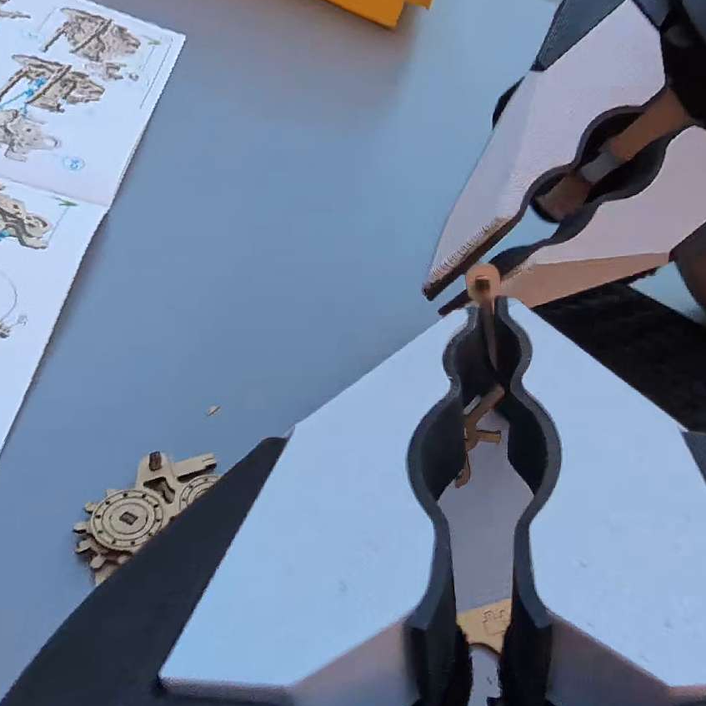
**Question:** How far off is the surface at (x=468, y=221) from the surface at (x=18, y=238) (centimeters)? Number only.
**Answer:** 19.0

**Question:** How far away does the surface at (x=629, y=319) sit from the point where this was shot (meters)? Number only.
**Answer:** 0.345

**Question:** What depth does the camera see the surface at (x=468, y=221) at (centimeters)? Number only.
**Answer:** 16.4

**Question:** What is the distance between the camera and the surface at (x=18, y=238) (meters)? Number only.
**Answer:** 0.284

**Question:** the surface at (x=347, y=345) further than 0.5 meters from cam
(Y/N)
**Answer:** N

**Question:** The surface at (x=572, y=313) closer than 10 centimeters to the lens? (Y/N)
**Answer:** N

